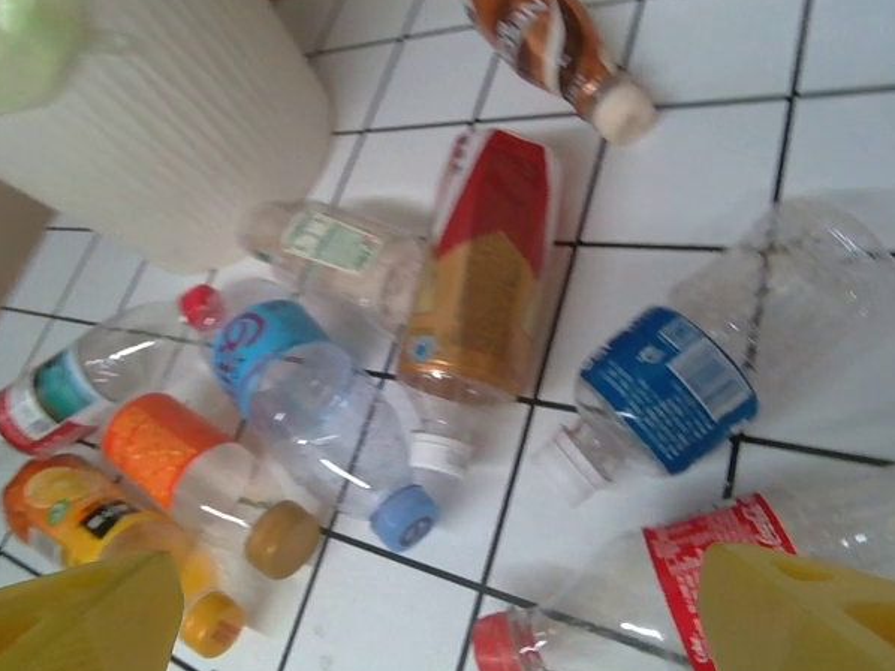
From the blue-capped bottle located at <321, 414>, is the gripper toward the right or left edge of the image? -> right
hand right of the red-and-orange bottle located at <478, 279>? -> no
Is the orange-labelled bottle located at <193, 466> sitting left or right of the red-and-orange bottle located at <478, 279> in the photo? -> left
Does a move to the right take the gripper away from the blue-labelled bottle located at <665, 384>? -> no
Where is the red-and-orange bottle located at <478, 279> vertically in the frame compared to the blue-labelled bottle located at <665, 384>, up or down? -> up
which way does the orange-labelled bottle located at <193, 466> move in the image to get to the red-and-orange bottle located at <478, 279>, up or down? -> up
